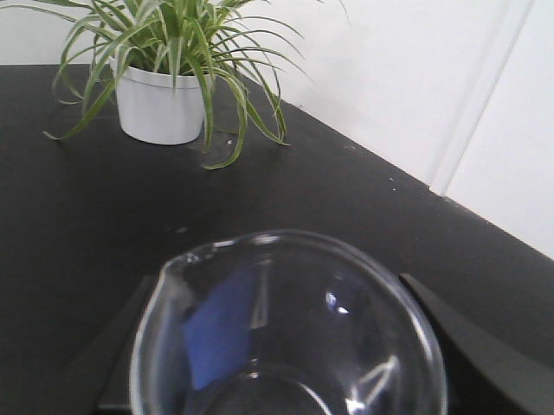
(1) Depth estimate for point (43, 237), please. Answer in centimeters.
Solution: It's 49.6 cm away.
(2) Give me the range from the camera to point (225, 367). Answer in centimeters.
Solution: 11.6 cm or so.
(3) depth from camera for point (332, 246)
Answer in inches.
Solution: Looks like 4.7 in.
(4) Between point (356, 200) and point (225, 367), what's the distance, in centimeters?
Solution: 63.6 cm
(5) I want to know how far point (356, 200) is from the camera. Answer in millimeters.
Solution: 733 mm or so.
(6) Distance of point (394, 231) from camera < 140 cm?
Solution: Yes
